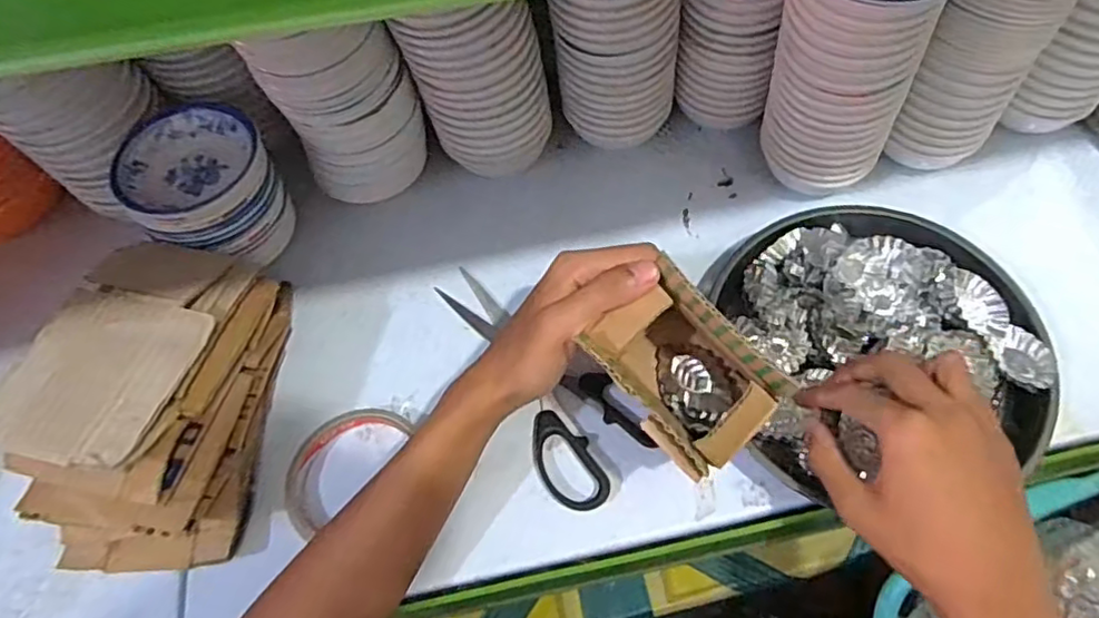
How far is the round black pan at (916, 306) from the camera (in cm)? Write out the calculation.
Opposite edges: (717, 309), (1037, 311)
Real size ≈ 21.6 cm
Apparent size = √((1037 − 717)² + (311 − 309)²) = 320 px
Focal length ≈ 660 px
Depth = focal length × real size ÷ apparent size = 660 × 21.6 ÷ 320 = 44.6 cm
